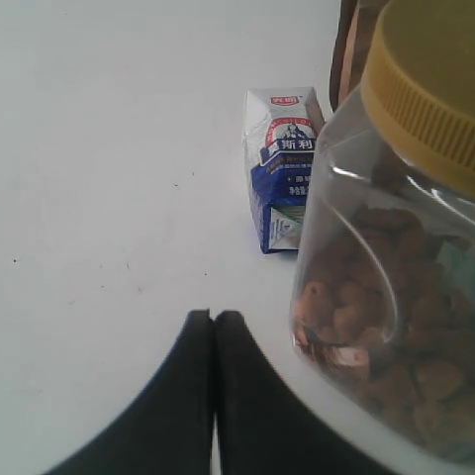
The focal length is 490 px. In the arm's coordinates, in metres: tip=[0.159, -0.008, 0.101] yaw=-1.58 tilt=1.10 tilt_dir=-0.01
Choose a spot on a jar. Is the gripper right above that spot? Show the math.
Jar: at (408, 328)
Going straight down, the gripper lands at: (212, 472)
Gap right in the picture ≈ 0.062 m
Gap up in the picture ≈ 0.023 m
Picture right, in the arm's axes = (cos(yaw), sin(yaw)) = (cos(-1.58), sin(-1.58)) = (-0.009, -1.000)
Picture up, in the arm's axes = (-sin(yaw), cos(yaw)) = (1.000, -0.009)
Move = gap right × picture right + gap up × picture up = 0.062 × (-0.009, -1.000) + 0.023 × (1.000, -0.009) = (0.022, -0.062) m
Goal = tip + move = (0.159, -0.008) + (0.022, -0.062) = (0.181, -0.070) m
Length of the move = √(0.022² + (-0.062)²) = 0.066 m
Lined up (within 0.02 m)? 0.066 ≥ 0.02, so no
